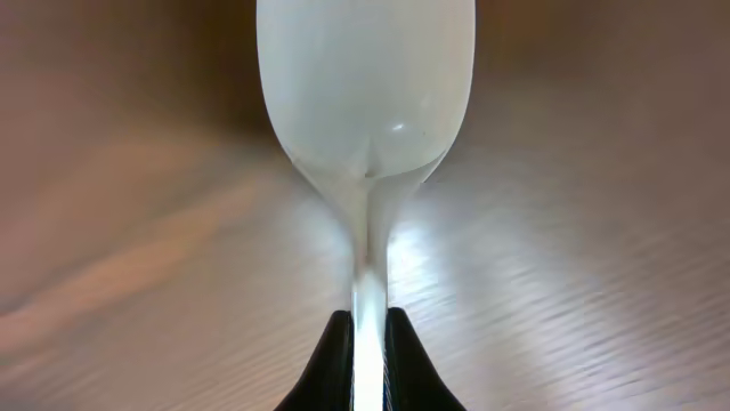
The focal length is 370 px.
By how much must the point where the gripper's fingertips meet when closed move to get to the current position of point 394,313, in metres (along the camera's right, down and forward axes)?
(0.008, -0.008, -0.006)

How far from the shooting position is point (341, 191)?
0.357ft

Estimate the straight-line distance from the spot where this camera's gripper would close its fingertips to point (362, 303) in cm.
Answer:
3.6

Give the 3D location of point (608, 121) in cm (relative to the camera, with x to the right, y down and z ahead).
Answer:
(6.7, -2.2, 9.9)

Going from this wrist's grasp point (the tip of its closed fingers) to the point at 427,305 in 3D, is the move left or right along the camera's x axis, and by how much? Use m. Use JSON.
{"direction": "right", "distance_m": 0.024}

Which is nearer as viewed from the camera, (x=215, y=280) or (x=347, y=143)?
(x=347, y=143)

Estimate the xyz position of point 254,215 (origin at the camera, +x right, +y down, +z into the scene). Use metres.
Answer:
(-0.034, 0.004, 0.117)

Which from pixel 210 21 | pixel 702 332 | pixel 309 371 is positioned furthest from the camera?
pixel 702 332

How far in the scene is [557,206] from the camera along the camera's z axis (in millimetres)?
112

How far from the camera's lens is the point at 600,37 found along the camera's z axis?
0.295ft

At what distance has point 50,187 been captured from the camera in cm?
11.5

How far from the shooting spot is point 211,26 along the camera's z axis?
92 mm

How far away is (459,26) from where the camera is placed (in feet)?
0.287

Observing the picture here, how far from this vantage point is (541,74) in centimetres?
9.5

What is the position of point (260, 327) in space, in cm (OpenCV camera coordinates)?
(-3.8, 4.7, 14.0)

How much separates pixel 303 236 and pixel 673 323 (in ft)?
0.444

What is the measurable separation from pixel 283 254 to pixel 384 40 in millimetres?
73

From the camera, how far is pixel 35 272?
0.131 metres

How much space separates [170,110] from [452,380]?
0.141 meters

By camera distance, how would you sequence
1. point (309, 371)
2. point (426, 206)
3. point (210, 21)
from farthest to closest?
point (426, 206), point (210, 21), point (309, 371)

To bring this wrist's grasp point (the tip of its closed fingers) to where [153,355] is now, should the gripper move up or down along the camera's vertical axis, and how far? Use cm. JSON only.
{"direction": "down", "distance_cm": 2.7}

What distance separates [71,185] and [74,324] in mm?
64

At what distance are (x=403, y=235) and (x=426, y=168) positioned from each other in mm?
24

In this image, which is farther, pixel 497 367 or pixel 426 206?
pixel 497 367

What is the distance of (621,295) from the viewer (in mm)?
127

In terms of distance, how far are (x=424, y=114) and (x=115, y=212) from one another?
0.333 feet
